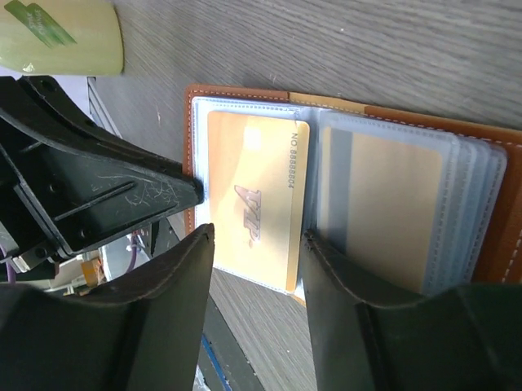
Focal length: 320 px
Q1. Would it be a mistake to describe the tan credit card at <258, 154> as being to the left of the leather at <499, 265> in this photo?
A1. no

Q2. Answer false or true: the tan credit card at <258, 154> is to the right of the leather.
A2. false

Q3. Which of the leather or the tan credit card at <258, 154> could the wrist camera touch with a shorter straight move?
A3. the leather

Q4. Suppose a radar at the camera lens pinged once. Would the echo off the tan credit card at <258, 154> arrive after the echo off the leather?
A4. yes

